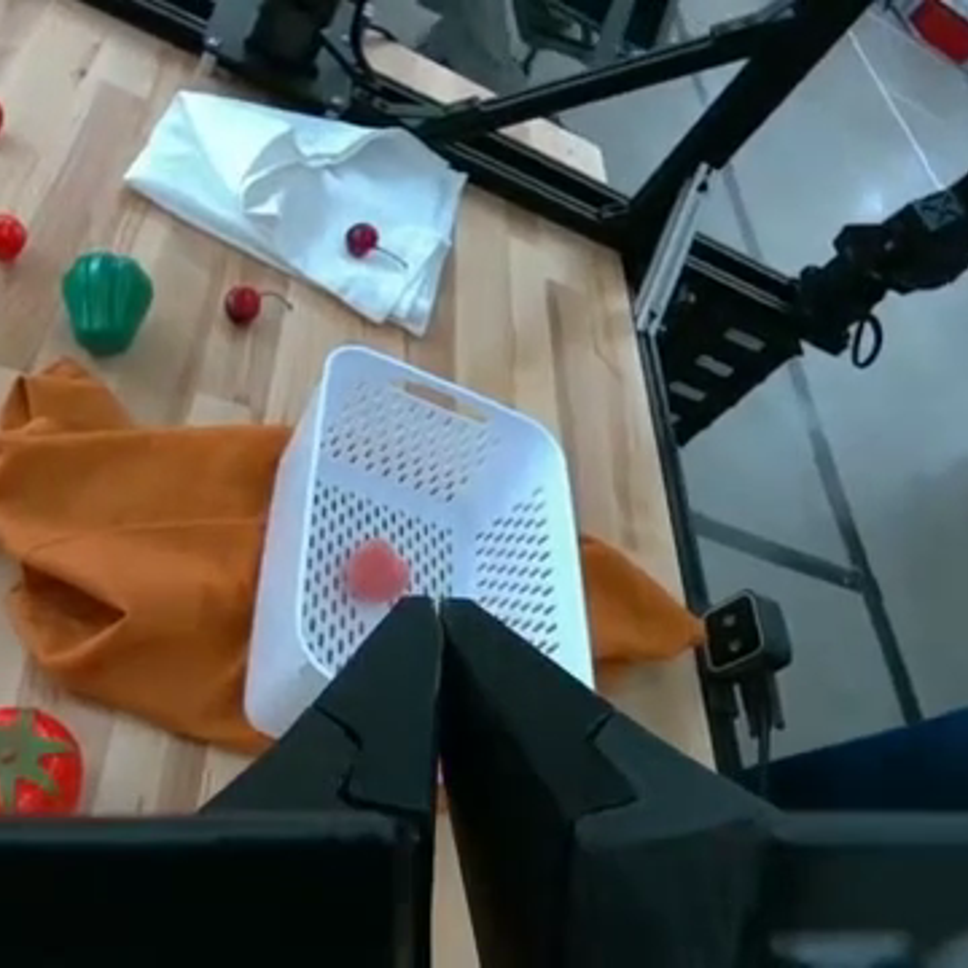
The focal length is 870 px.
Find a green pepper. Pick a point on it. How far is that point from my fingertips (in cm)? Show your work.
Where the fingertips would meet: pixel (451, 644), depth ≈ 11.0 cm
Green pepper: pixel (106, 283), depth ≈ 47.7 cm
Ahead = object depth - fingertip depth = 47.7 - 11.0 = 36.7 cm
Right of the fingertips ≈ -15.5 cm
Down from the fingertips ≈ -13.3 cm
Straight-line distance = √(ahead² + right² + down²) = √(36.7² + (-15.5)² + (-13.3)²) = 42.0 cm
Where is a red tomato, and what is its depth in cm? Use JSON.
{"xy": [9, 767], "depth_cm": 31.7}
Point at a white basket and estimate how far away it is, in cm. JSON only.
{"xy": [423, 469], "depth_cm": 52.1}
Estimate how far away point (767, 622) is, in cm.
54.6
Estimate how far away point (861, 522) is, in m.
2.508
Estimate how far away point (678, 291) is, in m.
0.863
